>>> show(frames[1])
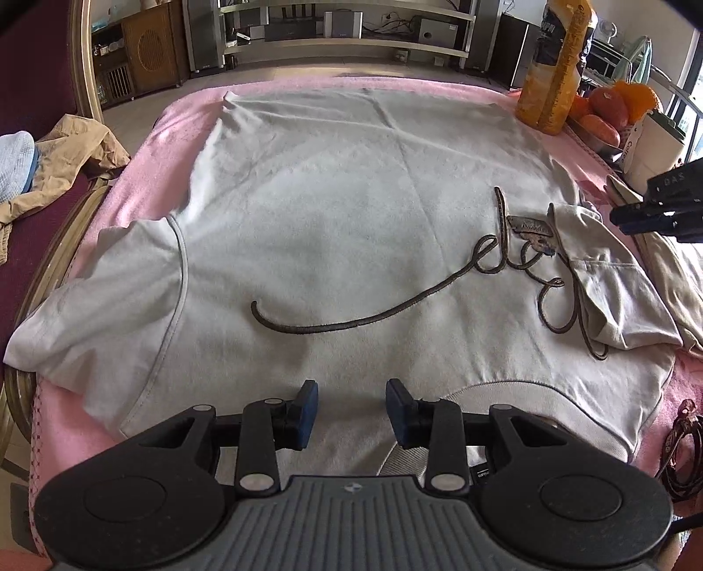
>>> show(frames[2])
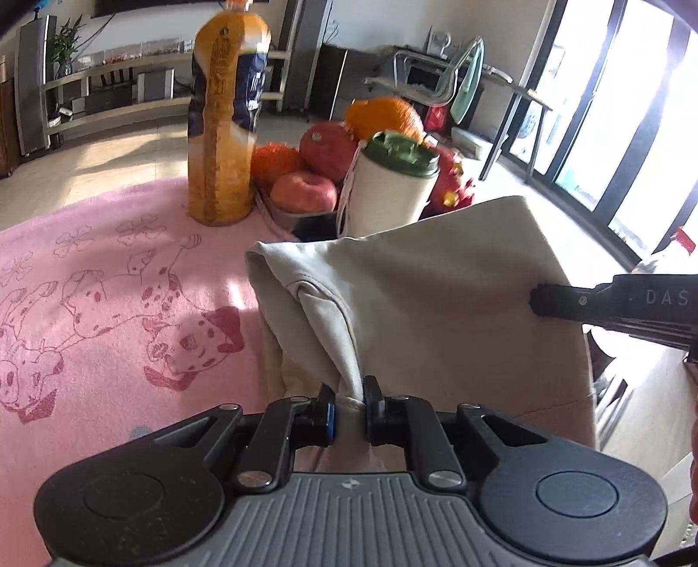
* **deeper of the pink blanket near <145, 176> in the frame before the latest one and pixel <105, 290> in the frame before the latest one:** pink blanket near <145, 176> in the frame before the latest one
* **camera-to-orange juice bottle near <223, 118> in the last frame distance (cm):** 27.8
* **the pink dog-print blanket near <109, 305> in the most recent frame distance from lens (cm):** 26.3
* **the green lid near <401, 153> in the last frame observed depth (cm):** 29.7
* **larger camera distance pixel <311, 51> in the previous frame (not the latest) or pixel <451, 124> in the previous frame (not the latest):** pixel <311, 51> in the previous frame (not the latest)
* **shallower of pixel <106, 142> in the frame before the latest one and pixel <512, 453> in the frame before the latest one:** pixel <512, 453> in the frame before the latest one
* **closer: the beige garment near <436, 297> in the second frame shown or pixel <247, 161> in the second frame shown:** beige garment near <436, 297> in the second frame shown
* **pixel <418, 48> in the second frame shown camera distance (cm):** 211.4
